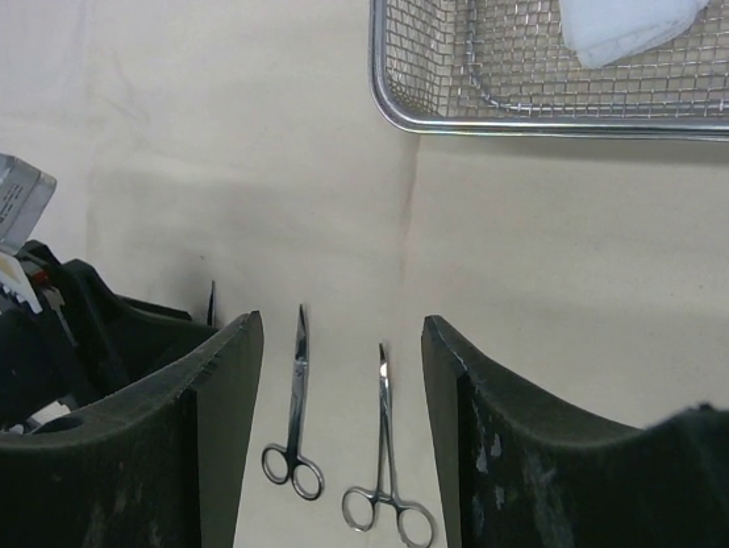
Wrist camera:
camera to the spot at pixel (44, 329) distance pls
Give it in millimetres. 258
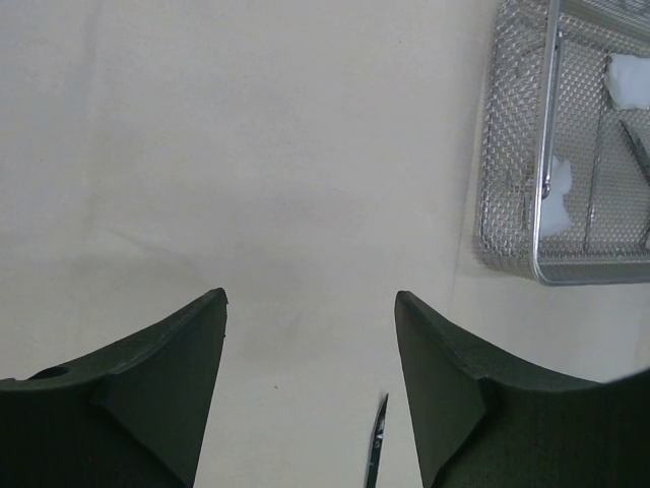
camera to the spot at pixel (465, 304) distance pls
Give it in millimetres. 363
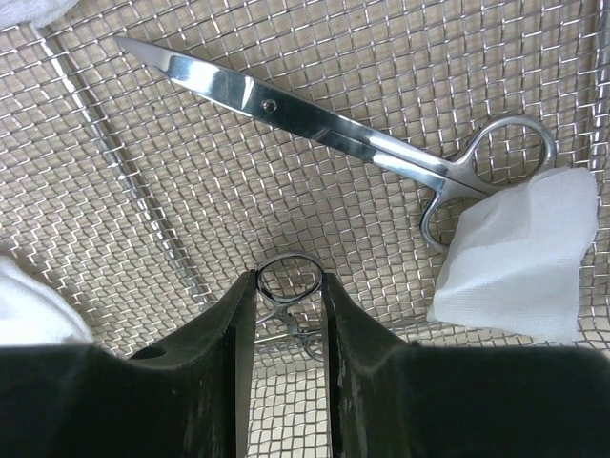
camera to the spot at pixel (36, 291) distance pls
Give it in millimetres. 158
